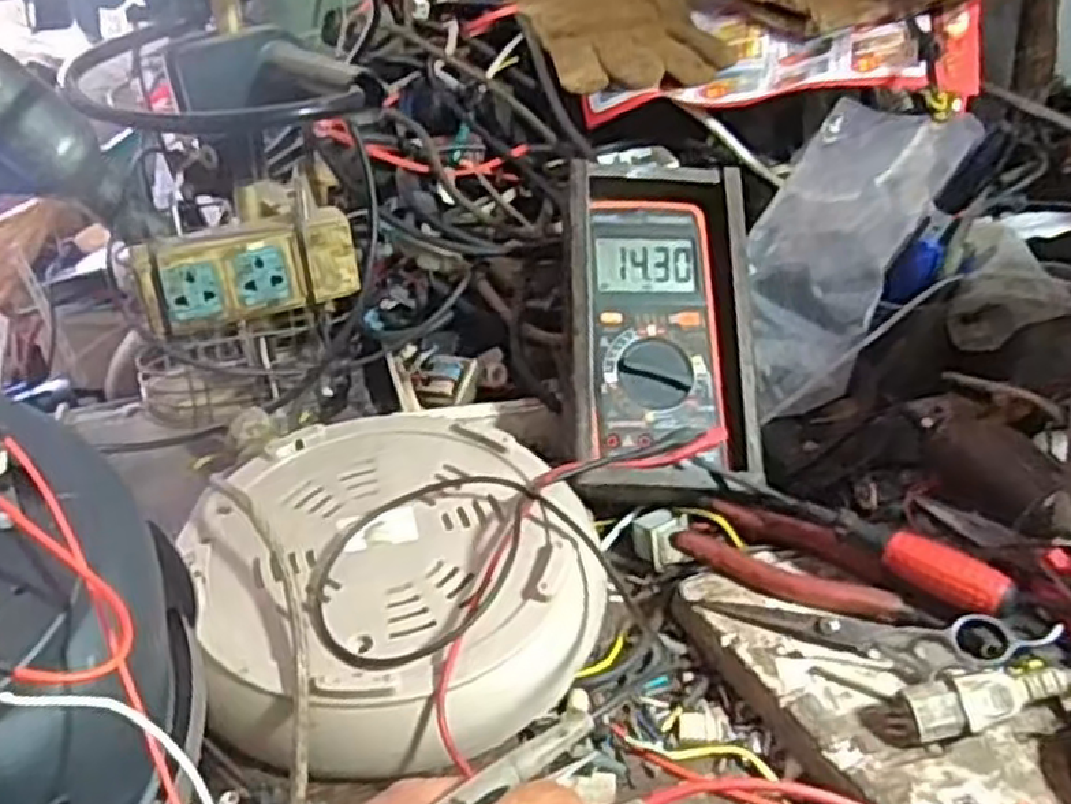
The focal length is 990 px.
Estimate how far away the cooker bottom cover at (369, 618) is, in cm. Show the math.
Edges: (192, 580), (608, 580)
Physical size ≈ 21.1 cm
Size in pixels = 608 - 192 = 416 px
Depth = focal length * physical size / size in pixels = 990 * 21.1 / 416 = 50.2 cm
